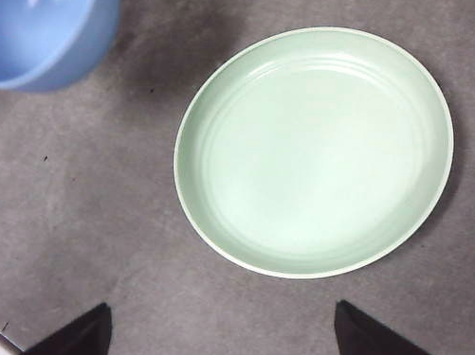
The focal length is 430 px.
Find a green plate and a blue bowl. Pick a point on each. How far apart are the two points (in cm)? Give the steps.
Green plate: at (315, 143), depth ~ 33.6 cm
Blue bowl: at (27, 39), depth ~ 36.0 cm
Offset in the image plane ~ 25.3 cm
Depth offset = 36.0 - 33.6 = 2.4 cm
Distance = sqrt(offset in the image plane**2 + depth offset**2) = sqrt(25.3**2 + 2.4**2) = 25.4 cm
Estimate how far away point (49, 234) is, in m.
0.384
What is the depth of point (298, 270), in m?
0.294
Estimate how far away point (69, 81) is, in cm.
29.6
